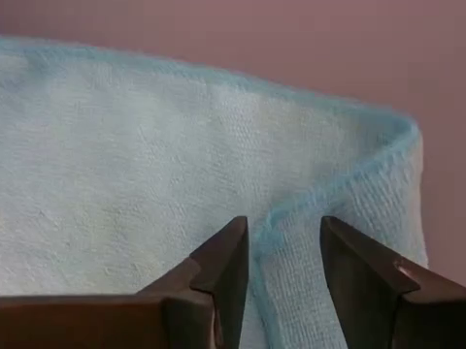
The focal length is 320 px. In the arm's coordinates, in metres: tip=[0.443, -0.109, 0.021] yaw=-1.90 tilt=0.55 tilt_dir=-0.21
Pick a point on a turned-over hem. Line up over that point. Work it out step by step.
Turned-over hem: at (277, 228)
Spot straight below the gripper: (283, 232)
Error right in the picture ~ -0.003 m
Error up in the picture ~ 0.001 m
Picture right, in the arm's axes = (cos(yaw), sin(yaw)) = (cos(-1.90), sin(-1.90)) = (-0.323, -0.946)
Picture up, in the arm's axes = (-sin(yaw), cos(yaw)) = (0.946, -0.323)
Move = error right * picture right + error up * picture up = -0.003 * (-0.323, -0.946) + 0.001 * (0.946, -0.323) = (0.002, 0.003) m
Target = tip + move = (0.443, -0.109) + (0.002, 0.003) = (0.445, -0.106) m
Distance to move = sqrt(0.002**2 + 0.003**2) = 0.004 m
Already lined up (within 0.02 m)? 0.004 < 0.02, so yes
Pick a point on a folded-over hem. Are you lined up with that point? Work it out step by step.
Folded-over hem: at (330, 189)
Spot straight below the gripper: (283, 232)
Error right in the picture ~ 0.018 m
Error up in the picture ~ 0.016 m
Picture right, in the arm's axes = (cos(yaw), sin(yaw)) = (cos(-1.90), sin(-1.90)) = (-0.323, -0.946)
Picture up, in the arm's axes = (-sin(yaw), cos(yaw)) = (0.946, -0.323)
Move = error right * picture right + error up * picture up = 0.018 * (-0.323, -0.946) + 0.016 * (0.946, -0.323) = (0.009, -0.022) m
Target = tip + move = (0.443, -0.109) + (0.009, -0.022) = (0.452, -0.131) m
Distance to move = sqrt(0.009**2 + (-0.022)**2) = 0.024 m
Lined up (within 0.02 m)? 0.024 >= 0.02, so no
